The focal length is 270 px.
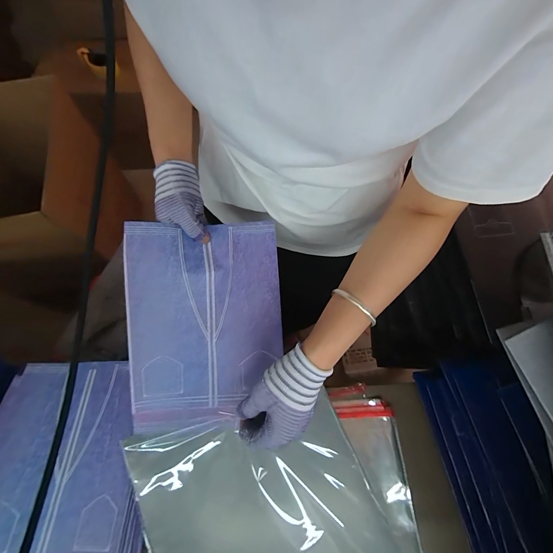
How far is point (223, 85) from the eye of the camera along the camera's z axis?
0.706 feet

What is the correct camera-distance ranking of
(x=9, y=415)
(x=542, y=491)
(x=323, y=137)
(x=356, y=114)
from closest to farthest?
(x=356, y=114), (x=323, y=137), (x=542, y=491), (x=9, y=415)

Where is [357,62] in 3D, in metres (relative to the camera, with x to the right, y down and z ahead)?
(0.053, -0.140, 0.174)

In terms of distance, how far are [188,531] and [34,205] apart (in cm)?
153.4

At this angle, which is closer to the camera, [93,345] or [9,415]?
[9,415]

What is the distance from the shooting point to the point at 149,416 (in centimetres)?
36.7

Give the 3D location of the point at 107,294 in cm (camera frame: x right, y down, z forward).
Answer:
(-50.8, 5.2, 79.4)

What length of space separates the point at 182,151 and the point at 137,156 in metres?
1.444

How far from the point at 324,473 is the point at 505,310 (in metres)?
0.352

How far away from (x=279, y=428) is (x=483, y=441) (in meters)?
0.270

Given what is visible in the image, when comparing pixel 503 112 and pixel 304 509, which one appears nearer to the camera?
pixel 503 112

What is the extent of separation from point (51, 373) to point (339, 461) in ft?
1.595

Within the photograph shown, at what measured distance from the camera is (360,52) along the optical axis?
0.555 ft

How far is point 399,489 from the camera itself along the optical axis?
0.415 metres

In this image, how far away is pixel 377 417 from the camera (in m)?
0.449

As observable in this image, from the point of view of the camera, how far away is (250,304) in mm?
372

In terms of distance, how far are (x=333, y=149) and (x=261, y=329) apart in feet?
0.797

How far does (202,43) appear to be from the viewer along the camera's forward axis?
195mm

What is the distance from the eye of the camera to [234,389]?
37.8cm

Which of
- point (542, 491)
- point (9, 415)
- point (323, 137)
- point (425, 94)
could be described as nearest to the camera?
point (425, 94)

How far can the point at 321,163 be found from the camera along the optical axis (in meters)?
0.261

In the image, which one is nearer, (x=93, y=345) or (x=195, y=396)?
(x=195, y=396)

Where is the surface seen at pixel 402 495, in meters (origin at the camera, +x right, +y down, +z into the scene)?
(0.186, 0.324, 0.410)
